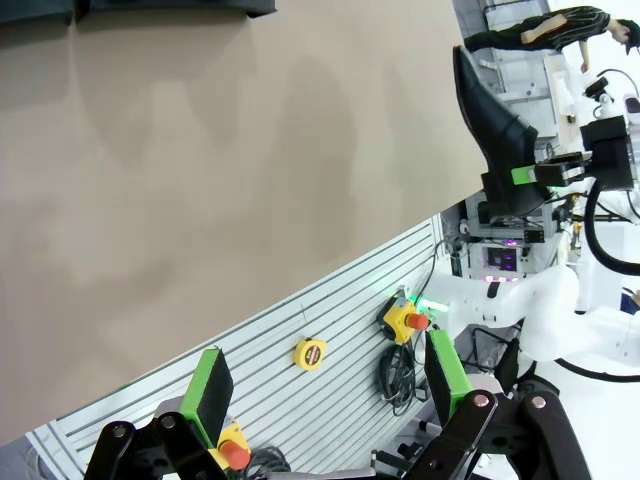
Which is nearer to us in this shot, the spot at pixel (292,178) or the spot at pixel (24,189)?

The spot at pixel (24,189).

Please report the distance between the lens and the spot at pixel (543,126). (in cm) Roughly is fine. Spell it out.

Three hundred thirteen centimetres.

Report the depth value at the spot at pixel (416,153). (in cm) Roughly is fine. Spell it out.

Sixty-six centimetres.

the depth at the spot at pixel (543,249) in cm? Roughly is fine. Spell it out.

Two hundred thirty-four centimetres.

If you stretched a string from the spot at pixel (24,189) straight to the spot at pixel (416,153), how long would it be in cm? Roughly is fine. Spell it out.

Sixty-two centimetres.

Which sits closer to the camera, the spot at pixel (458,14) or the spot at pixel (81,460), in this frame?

The spot at pixel (81,460).

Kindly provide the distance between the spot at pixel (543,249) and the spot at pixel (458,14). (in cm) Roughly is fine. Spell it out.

Two hundred twenty-five centimetres.

